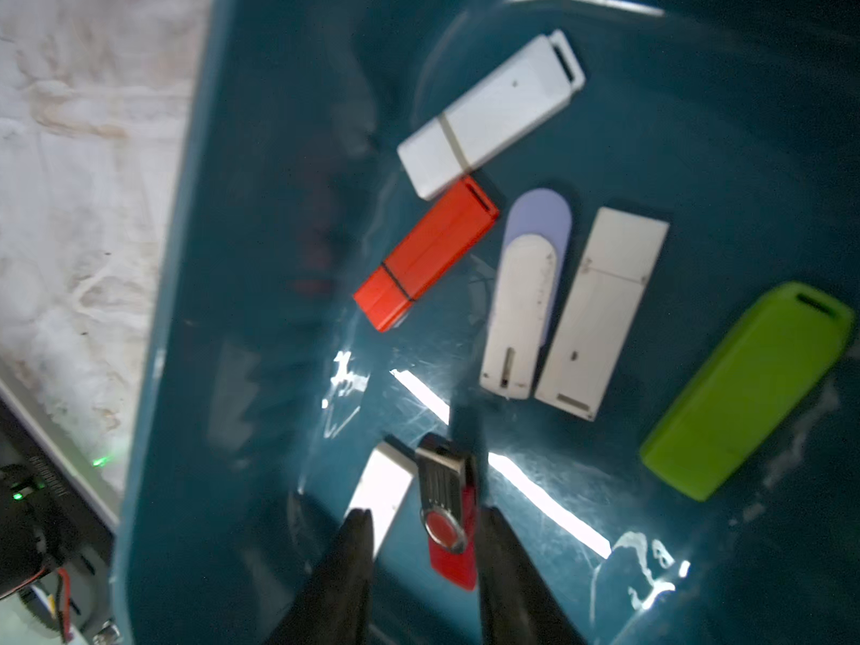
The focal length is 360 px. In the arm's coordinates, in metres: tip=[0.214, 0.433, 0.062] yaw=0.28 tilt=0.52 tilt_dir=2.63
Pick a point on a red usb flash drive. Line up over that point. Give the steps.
Red usb flash drive: pixel (444, 503)
Spot straight below the gripper: (454, 482)
Gap right in the image ~ -0.003 m
Gap up in the image ~ -0.008 m
Image right, in the arm's axes = (cos(yaw), sin(yaw)) = (cos(0.28), sin(0.28)) = (0.961, 0.276)
Image up, in the arm's axes = (-sin(yaw), cos(yaw)) = (-0.276, 0.961)
Move = gap right * image right + gap up * image up = -0.003 * (0.961, 0.276) + (-0.008) * (-0.276, 0.961) = (-0.001, -0.009) m
Goal = tip + move = (0.214, 0.433) + (-0.001, -0.009) = (0.213, 0.424) m
Length of the move = sqrt((-0.001)**2 + (-0.009)**2) = 0.009 m
Lined up before the move (within 0.02 m)? 0.009 < 0.02, so yes
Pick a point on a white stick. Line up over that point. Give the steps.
White stick: pixel (384, 491)
Spot straight below the gripper: (454, 482)
Gap right in the image ~ -0.031 m
Gap up in the image ~ -0.015 m
Image right, in the arm's axes = (cos(yaw), sin(yaw)) = (cos(0.28), sin(0.28)) = (0.961, 0.276)
Image up, in the arm's axes = (-sin(yaw), cos(yaw)) = (-0.276, 0.961)
Move = gap right * image right + gap up * image up = -0.031 * (0.961, 0.276) + (-0.015) * (-0.276, 0.961) = (-0.026, -0.023) m
Goal = tip + move = (0.214, 0.433) + (-0.026, -0.023) = (0.188, 0.410) m
Length of the move = sqrt((-0.026)**2 + (-0.023)**2) = 0.035 m
Lined up before the move (within 0.02 m)? 0.035 >= 0.02, so no
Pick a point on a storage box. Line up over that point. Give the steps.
Storage box: pixel (252, 280)
Spot straight below the gripper: (454, 482)
Gap right in the image ~ -0.050 m
Gap up in the image ~ 0.060 m
Image right, in the arm's axes = (cos(yaw), sin(yaw)) = (cos(0.28), sin(0.28)) = (0.961, 0.276)
Image up, in the arm's axes = (-sin(yaw), cos(yaw)) = (-0.276, 0.961)
Move = gap right * image right + gap up * image up = -0.050 * (0.961, 0.276) + 0.060 * (-0.276, 0.961) = (-0.065, 0.044) m
Goal = tip + move = (0.214, 0.433) + (-0.065, 0.044) = (0.149, 0.477) m
Length of the move = sqrt((-0.065)**2 + 0.044**2) = 0.078 m
Lined up before the move (within 0.02 m)? 0.078 >= 0.02, so no
